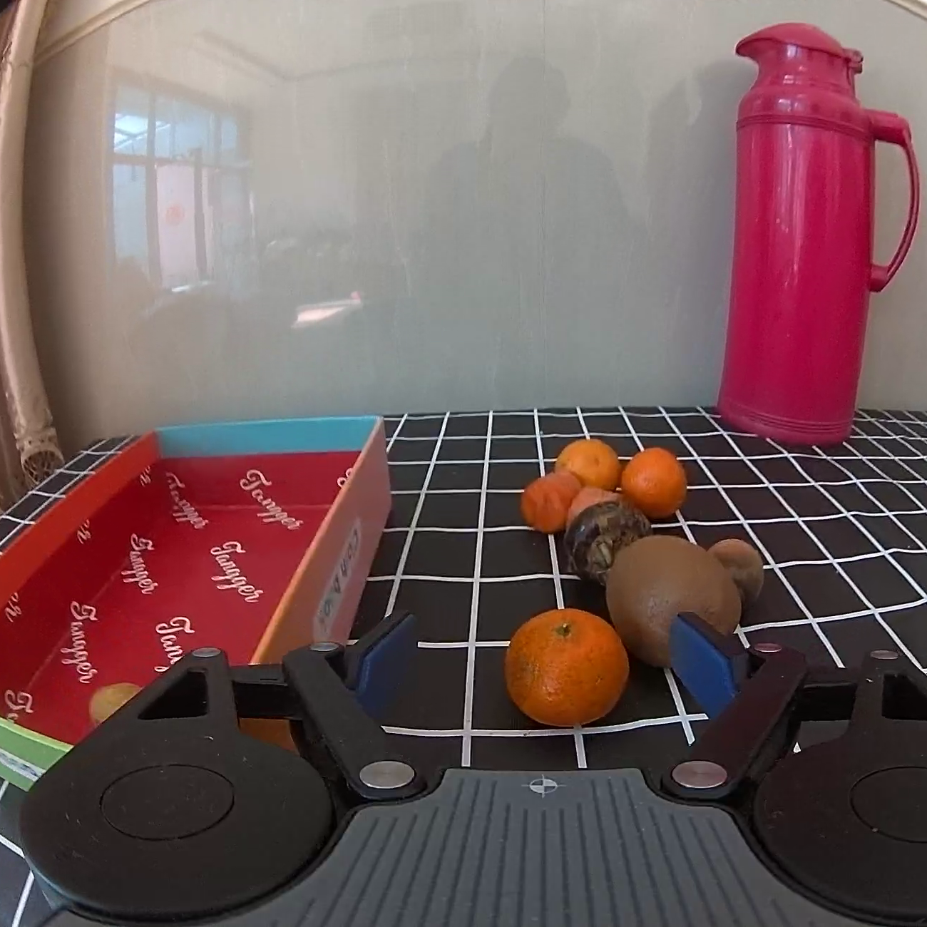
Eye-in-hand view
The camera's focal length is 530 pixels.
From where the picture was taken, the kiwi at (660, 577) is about 19 cm away.
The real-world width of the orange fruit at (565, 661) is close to 4 cm.
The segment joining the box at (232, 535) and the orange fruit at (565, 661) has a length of 22 cm.
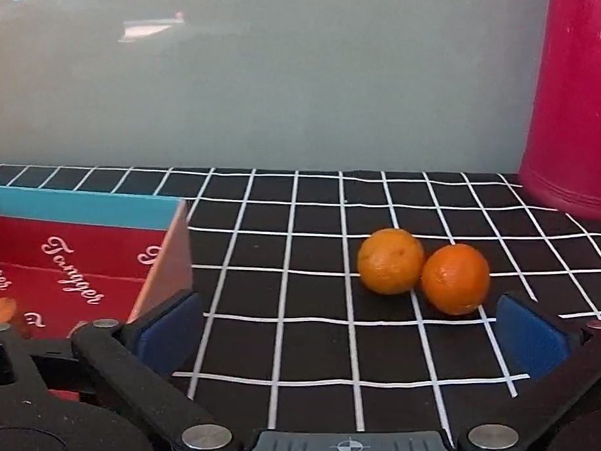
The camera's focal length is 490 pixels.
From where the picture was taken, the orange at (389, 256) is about 27 cm away.
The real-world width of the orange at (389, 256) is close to 4 cm.
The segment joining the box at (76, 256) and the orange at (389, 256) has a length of 19 cm.
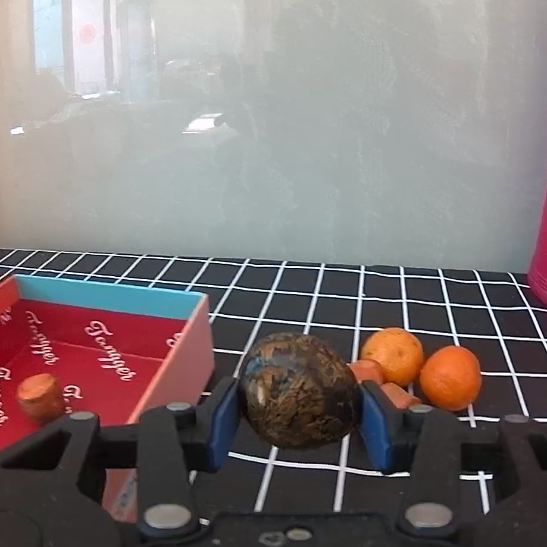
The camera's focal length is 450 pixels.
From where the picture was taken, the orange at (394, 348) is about 26 cm away.
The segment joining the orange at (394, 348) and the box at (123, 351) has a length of 19 cm.
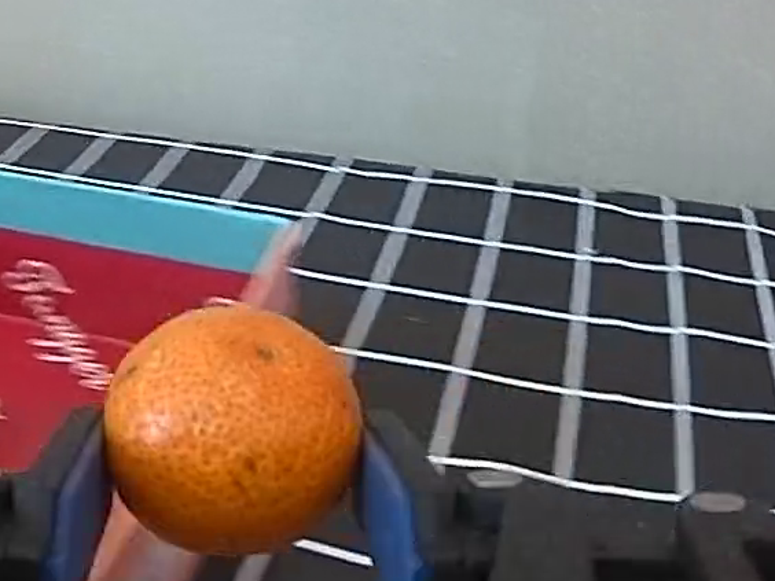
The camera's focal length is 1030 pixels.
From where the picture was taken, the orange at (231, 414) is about 11 cm away.
